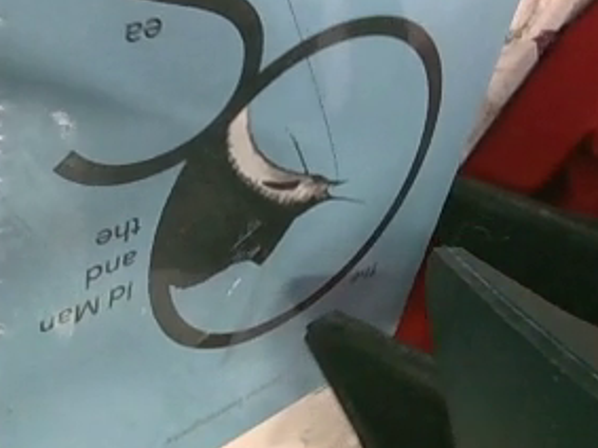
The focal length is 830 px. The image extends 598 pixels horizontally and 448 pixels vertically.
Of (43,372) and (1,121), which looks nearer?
(1,121)

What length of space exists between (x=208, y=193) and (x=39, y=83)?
52mm

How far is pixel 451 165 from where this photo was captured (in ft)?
0.770

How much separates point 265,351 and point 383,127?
6.9cm

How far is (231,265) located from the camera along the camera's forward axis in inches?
7.38

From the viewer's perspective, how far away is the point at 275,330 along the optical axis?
8.70 inches

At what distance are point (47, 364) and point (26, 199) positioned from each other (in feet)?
0.142

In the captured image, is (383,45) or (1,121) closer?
(1,121)

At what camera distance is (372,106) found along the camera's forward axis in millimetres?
189

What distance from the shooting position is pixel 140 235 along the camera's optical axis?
0.524ft

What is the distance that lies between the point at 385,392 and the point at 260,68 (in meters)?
0.085

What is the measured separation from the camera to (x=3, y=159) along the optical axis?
126mm

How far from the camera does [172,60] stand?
0.137 metres

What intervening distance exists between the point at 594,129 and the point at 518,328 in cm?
17.6

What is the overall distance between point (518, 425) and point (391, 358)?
86mm

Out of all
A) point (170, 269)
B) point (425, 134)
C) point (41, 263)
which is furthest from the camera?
point (425, 134)

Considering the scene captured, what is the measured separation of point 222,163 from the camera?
164mm

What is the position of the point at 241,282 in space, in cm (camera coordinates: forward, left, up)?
(19.6, 1.4, -1.3)

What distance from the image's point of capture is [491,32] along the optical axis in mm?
206

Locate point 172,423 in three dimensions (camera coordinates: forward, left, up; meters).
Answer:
(0.212, 0.032, -0.050)

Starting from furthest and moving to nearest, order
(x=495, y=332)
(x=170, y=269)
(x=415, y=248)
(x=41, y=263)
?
(x=415, y=248) > (x=170, y=269) > (x=41, y=263) > (x=495, y=332)

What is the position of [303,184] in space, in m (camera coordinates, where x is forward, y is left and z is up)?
(0.188, -0.001, 0.009)
